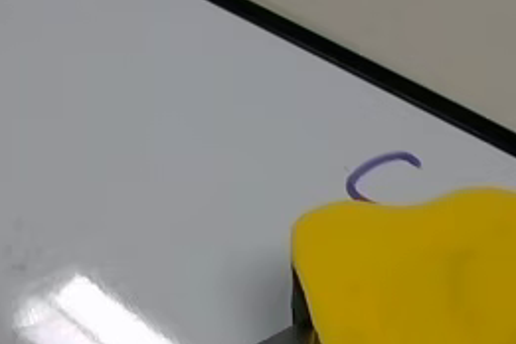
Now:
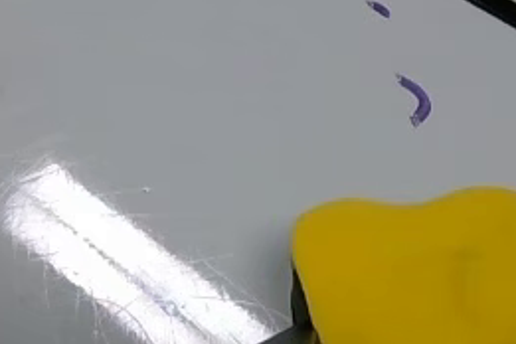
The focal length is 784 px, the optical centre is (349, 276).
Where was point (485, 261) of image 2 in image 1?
moved
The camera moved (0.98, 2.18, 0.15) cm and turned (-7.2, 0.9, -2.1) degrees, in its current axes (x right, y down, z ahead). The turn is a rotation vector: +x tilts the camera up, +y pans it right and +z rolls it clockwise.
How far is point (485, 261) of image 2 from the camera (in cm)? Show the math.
Match in image 1: it moved, so can't triangulate
Depth by eye ≈ 10.1 cm
